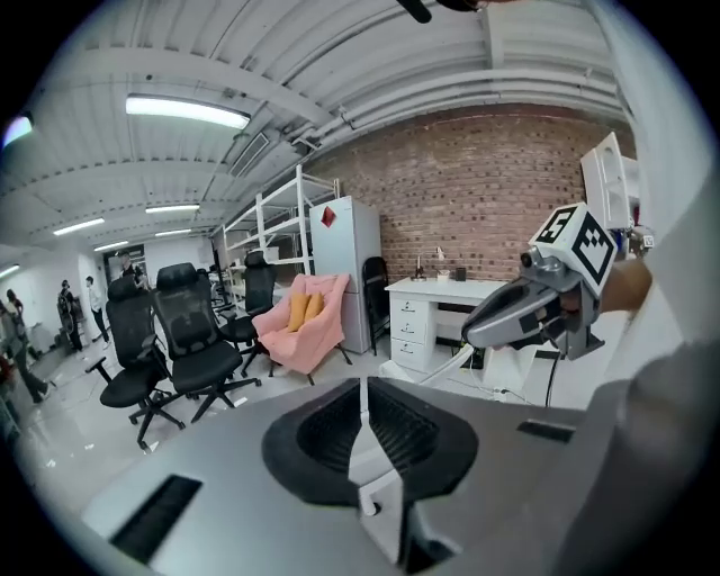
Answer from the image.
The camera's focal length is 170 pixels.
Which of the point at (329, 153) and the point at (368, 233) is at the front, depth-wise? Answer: The point at (368, 233).
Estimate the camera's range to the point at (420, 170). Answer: 1.52 m.
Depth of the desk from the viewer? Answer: 1.16 m.
